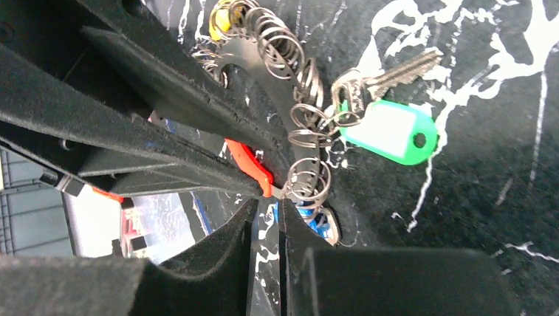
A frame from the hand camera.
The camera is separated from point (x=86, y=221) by 1912 millimeters.
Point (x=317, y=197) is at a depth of 164 millimeters.
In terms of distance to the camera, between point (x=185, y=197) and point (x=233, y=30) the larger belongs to point (x=185, y=197).
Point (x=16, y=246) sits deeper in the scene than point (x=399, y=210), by 1745 millimeters.
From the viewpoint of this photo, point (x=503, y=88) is 96 millimeters away.
